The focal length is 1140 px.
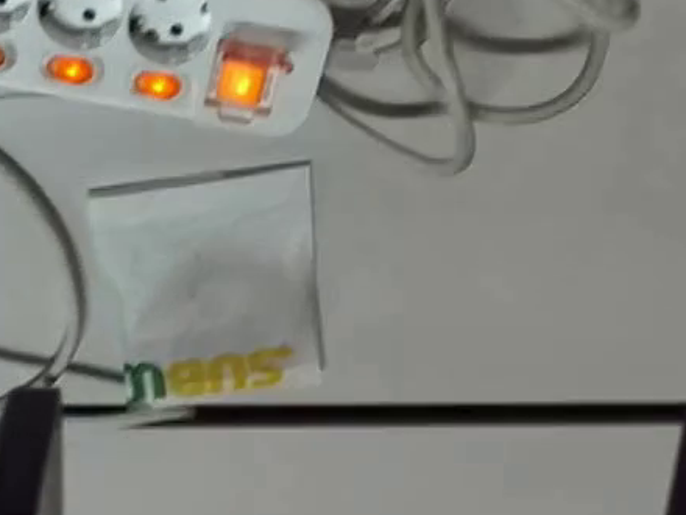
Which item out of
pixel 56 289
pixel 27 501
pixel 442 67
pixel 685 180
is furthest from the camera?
pixel 685 180

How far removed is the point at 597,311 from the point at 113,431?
31.1 cm

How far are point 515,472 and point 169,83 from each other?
0.403 m

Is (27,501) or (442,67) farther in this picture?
(442,67)

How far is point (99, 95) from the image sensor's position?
0.541 meters

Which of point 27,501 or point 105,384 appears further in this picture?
point 105,384

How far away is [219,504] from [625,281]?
29.9cm

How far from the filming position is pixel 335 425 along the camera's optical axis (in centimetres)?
75.2

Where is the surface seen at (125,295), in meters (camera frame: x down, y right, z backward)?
(0.022, -0.127, -0.656)

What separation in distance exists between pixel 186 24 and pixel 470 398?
33.5cm

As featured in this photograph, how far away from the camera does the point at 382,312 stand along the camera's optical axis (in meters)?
0.705

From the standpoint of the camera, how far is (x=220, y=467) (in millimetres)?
752

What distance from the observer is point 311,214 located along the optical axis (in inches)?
25.80

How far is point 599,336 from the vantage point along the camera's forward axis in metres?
0.750

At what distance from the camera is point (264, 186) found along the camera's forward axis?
0.635m

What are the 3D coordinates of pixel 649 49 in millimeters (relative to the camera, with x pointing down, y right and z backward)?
(-109, 157, -642)

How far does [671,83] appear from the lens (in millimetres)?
656

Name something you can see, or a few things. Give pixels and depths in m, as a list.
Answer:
- paper packet [208,280]: 0.660 m
- large switch [242,81]: 0.546 m
